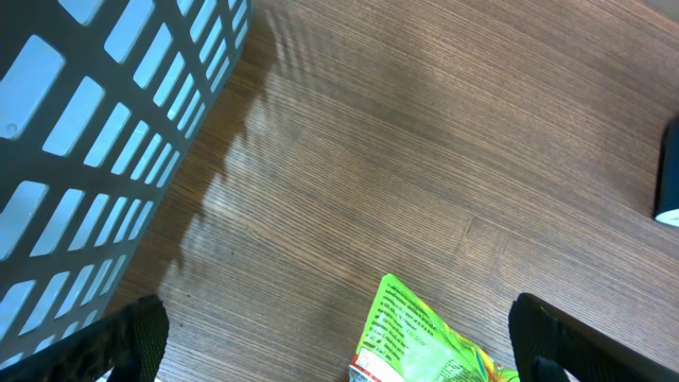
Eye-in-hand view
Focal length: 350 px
* **gripper approach offset of the green packet:** 0.103 metres
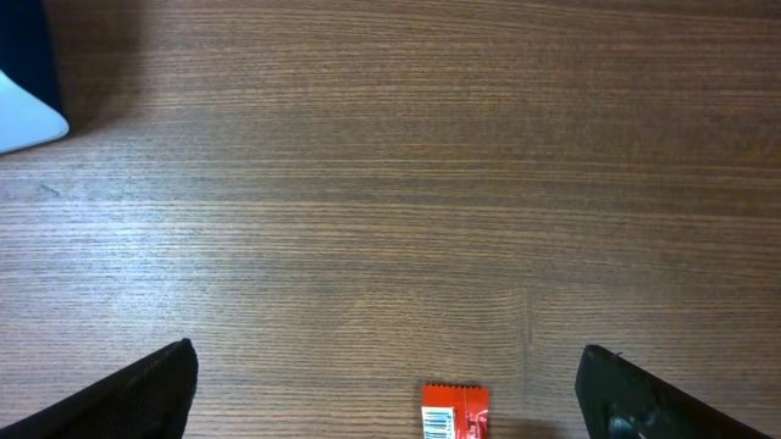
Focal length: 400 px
* **gripper approach offset of the red stick pack:** 0.075 metres
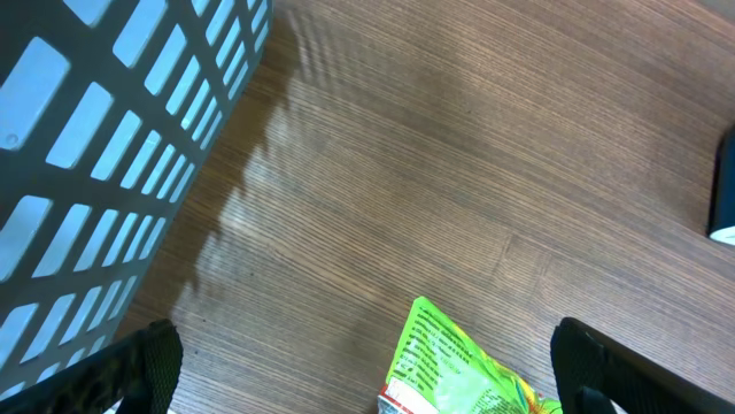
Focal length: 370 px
* **gripper approach offset of the green packet:** 0.103 metres
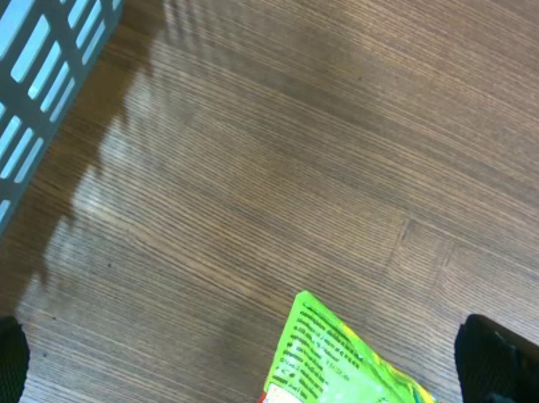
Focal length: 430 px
* **gripper approach offset of the green packet:** 0.104 metres
